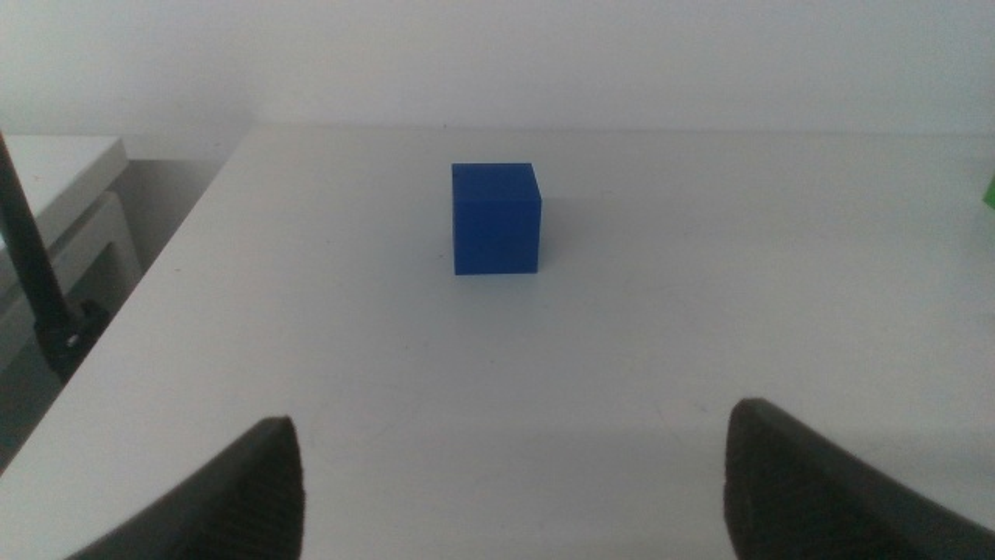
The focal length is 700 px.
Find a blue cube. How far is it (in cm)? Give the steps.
Location: (496, 218)
Opposite edges: (496, 164), (498, 273)
Size in the image = √((498 - 496)² + (273 - 164)²) = 109 px
Actual size ≈ 6.7 cm
Distance = focal length · actual size / size in the image = 700 · 6.7 / 109 = 43.0 cm
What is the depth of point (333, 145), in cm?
59.9
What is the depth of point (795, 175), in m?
0.558
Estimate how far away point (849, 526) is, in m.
0.081
